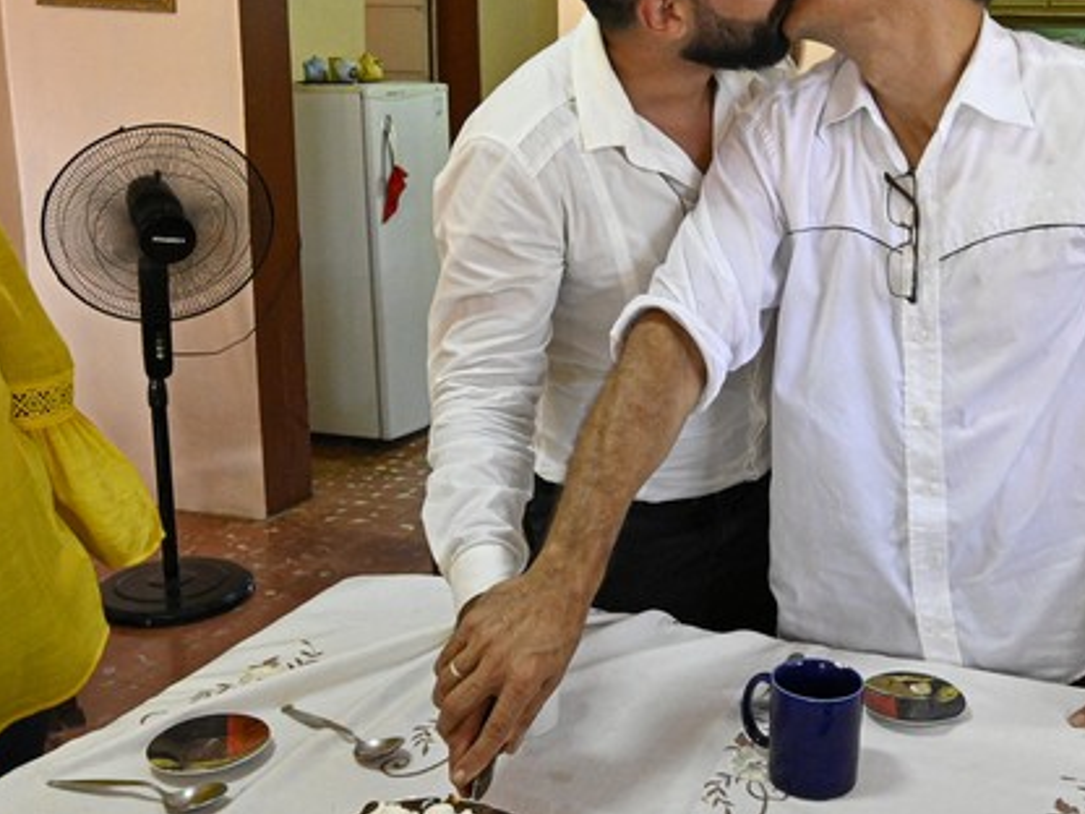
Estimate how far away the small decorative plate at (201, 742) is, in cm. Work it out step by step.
Edges: (146, 761), (271, 729)
Actual size across the view ≈ 12.4 cm
Size in the image = √((271 - 146)² + (761 - 729)²) = 129 px
Focal length ≈ 1270 px
Depth = focal length × actual size / size in the image = 1270 × 12.4 / 129 = 122.1 cm
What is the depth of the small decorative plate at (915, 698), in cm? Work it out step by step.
Edges: (863, 699), (966, 700)
Actual size across the view ≈ 10.6 cm
Size in the image = √((966 - 863)² + (700 - 699)²) = 103 px
Depth = focal length × actual size / size in the image = 1270 × 10.6 / 103 = 130.7 cm
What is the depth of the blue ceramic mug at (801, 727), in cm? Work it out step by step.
Edges: (802, 654), (802, 800)
Actual size across the view ≈ 13.3 cm
Size in the image = 800 - 654 = 146 px
Depth = focal length × actual size / size in the image = 1270 × 13.3 / 146 = 115.7 cm
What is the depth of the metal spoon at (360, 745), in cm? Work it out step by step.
Edges: (282, 713), (409, 752)
Actual size across the view ≈ 13.0 cm
Size in the image = √((409 - 282)² + (752 - 713)²) = 133 px
Depth = focal length × actual size / size in the image = 1270 × 13.0 / 133 = 124.1 cm
